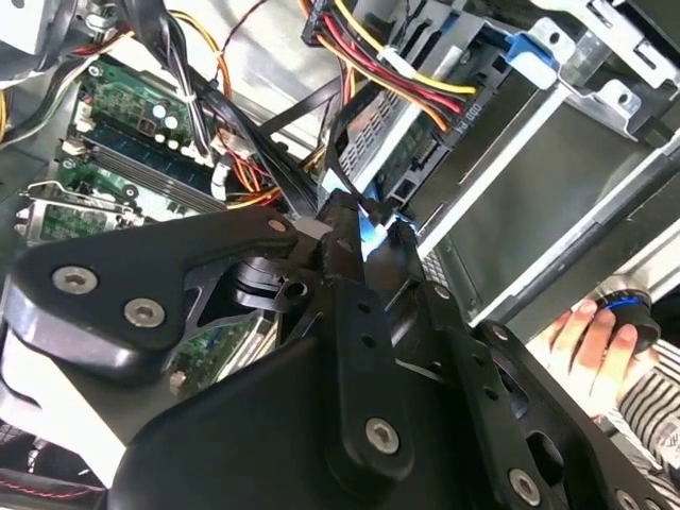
[request] Pixel 129,356 is it farther from camera than pixel 311,44? Yes or no?
[reply] no
[request] Camera-to-black connector @ 463,111 range (centimeters)?
[reply] Depth: 14 cm.
[request] How far does the cage @ 615,102 sit from the black connector @ 463,111 (centimeters)?
[reply] They're about 6 cm apart.
[request] What is the distance between the camera and pixel 146,388 (centimeters)?
[reply] Its depth is about 7 cm.
[request] distance camera the cage @ 615,102
(in centimeters)
[reply] I'd say 15 cm.
[request] What's the distance to pixel 653,75 from the camera position (centimeters)?
[reply] Somewhere near 13 cm.
